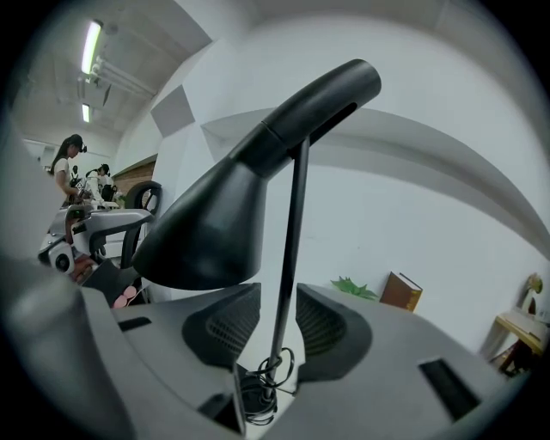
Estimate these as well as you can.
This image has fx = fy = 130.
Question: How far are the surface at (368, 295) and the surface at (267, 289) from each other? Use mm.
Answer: 384 mm.

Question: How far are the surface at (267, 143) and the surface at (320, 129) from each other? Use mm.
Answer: 58 mm.

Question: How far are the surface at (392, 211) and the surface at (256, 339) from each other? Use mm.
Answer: 839 mm.

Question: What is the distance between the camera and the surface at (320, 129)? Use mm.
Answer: 103 mm.

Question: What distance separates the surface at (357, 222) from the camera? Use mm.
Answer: 420 mm.

